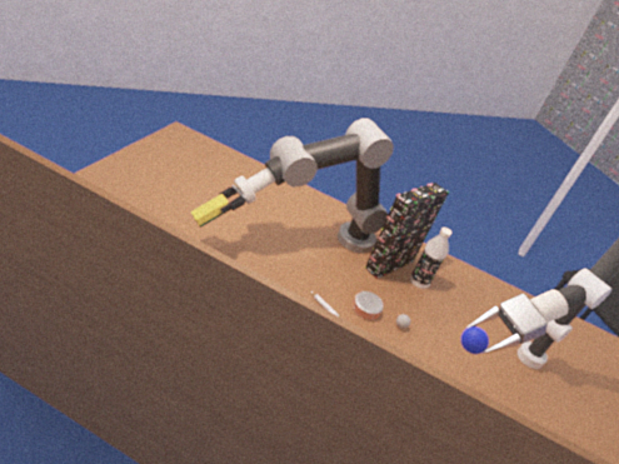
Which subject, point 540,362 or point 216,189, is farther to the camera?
point 216,189

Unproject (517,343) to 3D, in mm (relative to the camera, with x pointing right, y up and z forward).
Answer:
(426, -228, 1087)

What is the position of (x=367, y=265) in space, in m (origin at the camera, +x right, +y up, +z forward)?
(0.182, -0.107, 1.673)

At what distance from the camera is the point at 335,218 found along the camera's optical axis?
1.859m

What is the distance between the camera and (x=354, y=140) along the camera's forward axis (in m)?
1.466

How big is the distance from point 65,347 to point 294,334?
81.4cm

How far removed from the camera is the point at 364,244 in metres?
1.723

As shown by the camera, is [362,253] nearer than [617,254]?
No

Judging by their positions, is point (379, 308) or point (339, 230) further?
point (339, 230)

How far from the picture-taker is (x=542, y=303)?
1103mm

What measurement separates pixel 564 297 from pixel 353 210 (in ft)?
2.401

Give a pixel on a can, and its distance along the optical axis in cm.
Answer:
(368, 305), 150.2 cm

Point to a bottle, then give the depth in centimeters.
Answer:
(430,260), 161.5 centimeters

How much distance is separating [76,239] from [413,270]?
0.996 m

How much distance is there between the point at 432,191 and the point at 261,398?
77.4 cm

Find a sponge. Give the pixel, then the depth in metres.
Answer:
(209, 210), 1.390 metres

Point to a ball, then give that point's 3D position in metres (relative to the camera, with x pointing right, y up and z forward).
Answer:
(474, 340), at (0.338, -0.222, 1.083)

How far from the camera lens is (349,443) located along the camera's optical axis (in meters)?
1.196

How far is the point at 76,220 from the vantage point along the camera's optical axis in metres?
1.225

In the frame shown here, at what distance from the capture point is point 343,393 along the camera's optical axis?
1.125 m

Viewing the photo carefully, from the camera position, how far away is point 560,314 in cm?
110.5
